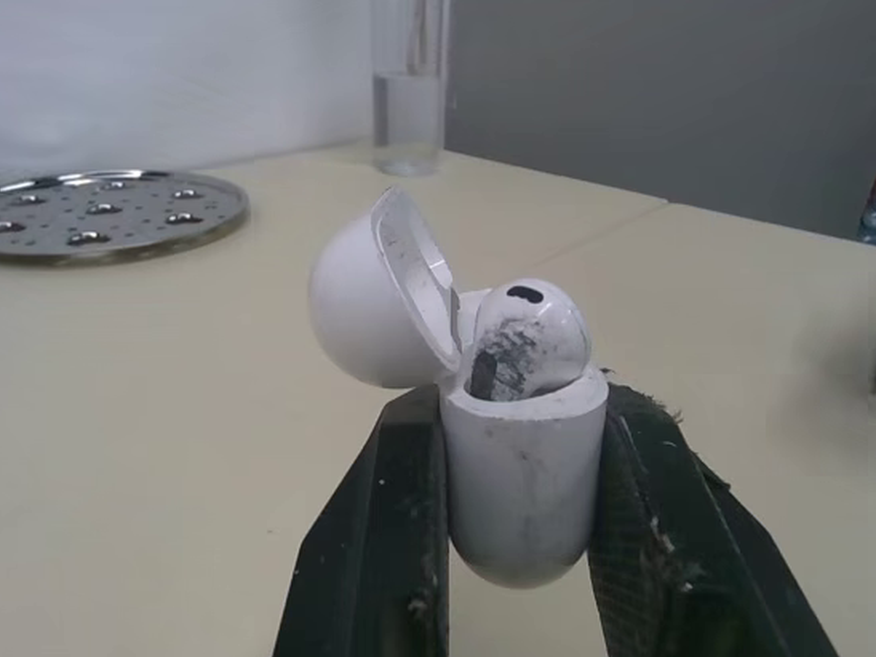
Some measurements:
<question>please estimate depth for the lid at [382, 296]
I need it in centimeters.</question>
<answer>Around 7.3 cm</answer>
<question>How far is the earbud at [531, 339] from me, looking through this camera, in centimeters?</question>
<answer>Around 7.3 cm</answer>
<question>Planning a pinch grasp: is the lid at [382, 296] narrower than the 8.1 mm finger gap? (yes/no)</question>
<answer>No</answer>
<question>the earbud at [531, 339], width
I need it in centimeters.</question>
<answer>Around 1.4 cm</answer>
